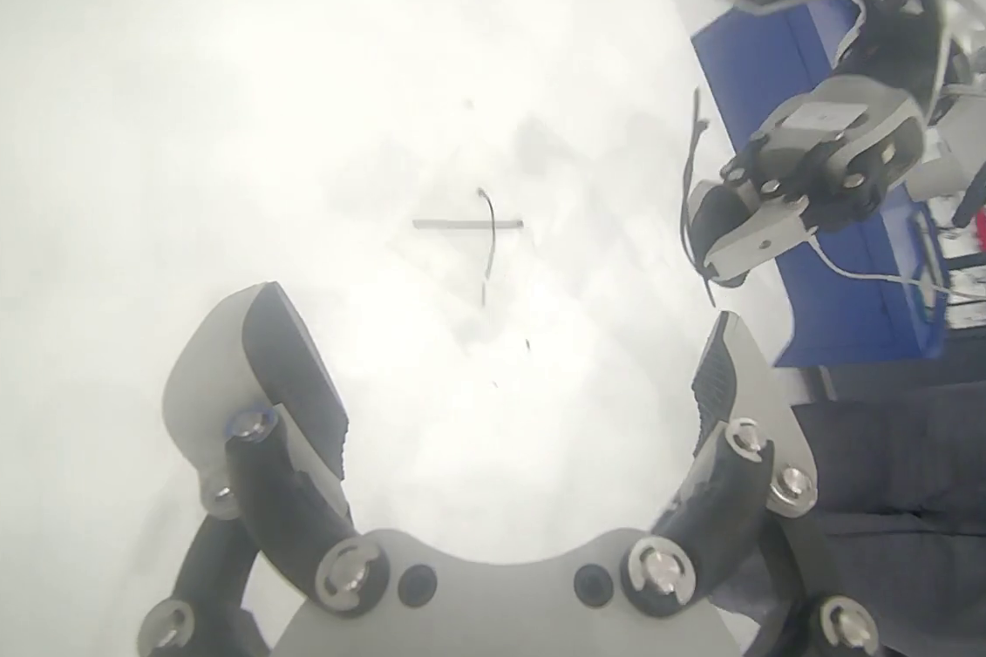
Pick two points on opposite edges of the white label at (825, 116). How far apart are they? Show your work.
Physical span ≈ 3.7 cm
Opposite edges: (789, 116), (860, 116)
Span in the image = 860 - 789 = 71 px
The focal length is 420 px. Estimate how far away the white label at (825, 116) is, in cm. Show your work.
Depth = focal length · physical span / span in the image = 420 · 3.7 / 71 = 21.9 cm
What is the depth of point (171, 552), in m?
0.190
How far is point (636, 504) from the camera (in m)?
0.381
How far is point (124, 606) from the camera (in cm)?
17.4
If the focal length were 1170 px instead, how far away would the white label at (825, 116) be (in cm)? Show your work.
Depth = focal length · physical span / span in the image = 1170 · 3.7 / 71 = 61.0 cm
